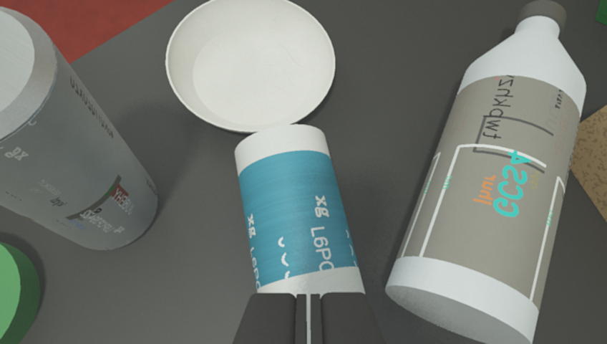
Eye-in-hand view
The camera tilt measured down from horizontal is 67 deg.
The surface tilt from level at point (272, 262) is 41 deg.
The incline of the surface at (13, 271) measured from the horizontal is 0 deg.
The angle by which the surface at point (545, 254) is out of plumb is 48 deg.
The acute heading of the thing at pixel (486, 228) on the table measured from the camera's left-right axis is 65 deg.
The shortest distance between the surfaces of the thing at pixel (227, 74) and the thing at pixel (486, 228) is 3 in.
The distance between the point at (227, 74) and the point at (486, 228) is 7 in.
